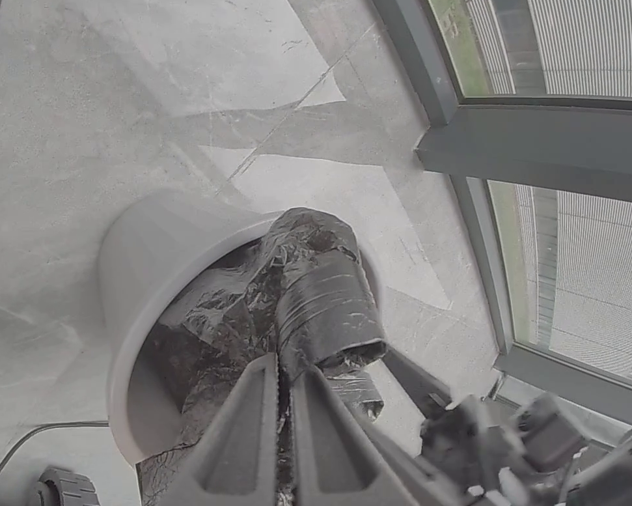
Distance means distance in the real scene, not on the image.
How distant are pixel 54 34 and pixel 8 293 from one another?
281mm

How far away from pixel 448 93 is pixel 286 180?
1.356ft

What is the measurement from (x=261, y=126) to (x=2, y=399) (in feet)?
1.605

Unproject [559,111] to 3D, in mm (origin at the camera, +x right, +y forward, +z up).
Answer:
(458, 518, 238)

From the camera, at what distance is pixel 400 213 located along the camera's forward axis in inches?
27.55

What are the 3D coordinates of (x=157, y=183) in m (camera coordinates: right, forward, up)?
(-0.183, 0.359, 0.076)

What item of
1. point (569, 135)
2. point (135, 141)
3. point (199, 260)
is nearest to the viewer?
point (199, 260)

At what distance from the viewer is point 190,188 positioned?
0.390m

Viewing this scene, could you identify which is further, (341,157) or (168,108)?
(341,157)

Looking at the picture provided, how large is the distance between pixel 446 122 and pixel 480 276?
0.663 metres

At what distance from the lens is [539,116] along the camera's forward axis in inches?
21.17

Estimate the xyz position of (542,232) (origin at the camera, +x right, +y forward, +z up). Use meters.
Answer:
(0.638, 0.870, 0.035)

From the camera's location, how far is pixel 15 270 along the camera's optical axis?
0.924 feet

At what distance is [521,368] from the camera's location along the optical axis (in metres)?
1.609

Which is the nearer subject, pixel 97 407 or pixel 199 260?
pixel 199 260

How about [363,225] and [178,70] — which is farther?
[363,225]

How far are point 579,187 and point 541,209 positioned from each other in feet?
1.123

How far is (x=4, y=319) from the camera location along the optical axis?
0.285 metres

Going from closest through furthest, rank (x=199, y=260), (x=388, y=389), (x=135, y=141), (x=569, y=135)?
(x=199, y=260)
(x=135, y=141)
(x=569, y=135)
(x=388, y=389)

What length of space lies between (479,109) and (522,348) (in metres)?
1.472

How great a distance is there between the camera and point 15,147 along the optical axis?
9.66 inches

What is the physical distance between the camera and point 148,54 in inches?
11.79

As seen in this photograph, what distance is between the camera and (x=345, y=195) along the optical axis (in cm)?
57.2
